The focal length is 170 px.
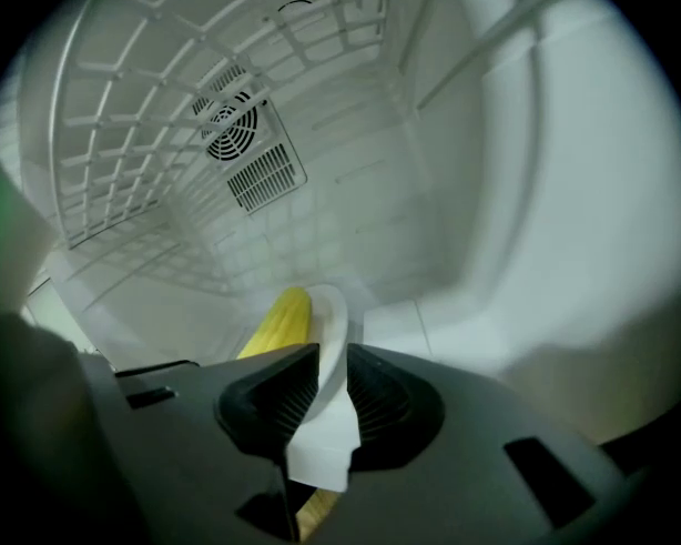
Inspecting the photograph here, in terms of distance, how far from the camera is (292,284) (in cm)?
24.0

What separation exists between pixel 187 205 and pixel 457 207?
33.9 centimetres

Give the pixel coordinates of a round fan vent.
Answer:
(237,125)

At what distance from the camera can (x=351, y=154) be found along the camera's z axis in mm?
144

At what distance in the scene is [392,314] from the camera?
168 millimetres

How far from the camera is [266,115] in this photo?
122 millimetres

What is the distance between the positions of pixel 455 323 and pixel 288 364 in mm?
137

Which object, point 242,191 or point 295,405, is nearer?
point 295,405

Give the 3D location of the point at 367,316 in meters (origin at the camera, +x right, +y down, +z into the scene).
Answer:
(0.030, 0.049, 0.179)

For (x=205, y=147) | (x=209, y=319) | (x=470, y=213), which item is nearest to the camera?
(x=470, y=213)

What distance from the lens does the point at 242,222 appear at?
19.8 centimetres

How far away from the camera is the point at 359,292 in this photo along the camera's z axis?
8.43 inches

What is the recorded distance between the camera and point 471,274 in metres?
0.13

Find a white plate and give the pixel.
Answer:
[333, 308]

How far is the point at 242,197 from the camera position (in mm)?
180

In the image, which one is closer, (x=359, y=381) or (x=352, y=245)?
(x=359, y=381)

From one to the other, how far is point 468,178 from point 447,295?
0.11m

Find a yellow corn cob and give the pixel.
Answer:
(276, 323)

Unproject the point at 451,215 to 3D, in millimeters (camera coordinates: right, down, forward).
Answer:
(98, -49, 128)

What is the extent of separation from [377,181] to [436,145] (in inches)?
2.54
